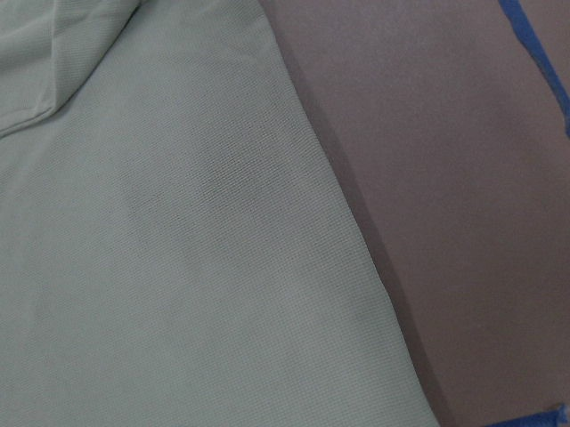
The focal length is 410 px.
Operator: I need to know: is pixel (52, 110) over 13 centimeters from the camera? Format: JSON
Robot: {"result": true}
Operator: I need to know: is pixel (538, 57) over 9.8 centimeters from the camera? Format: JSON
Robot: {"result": true}
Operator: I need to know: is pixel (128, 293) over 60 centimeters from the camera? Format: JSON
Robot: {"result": false}
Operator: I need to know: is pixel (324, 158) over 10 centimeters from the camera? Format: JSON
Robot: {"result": true}
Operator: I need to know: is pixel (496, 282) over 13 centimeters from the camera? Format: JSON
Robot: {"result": true}
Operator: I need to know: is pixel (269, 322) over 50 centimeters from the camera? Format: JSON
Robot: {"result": false}
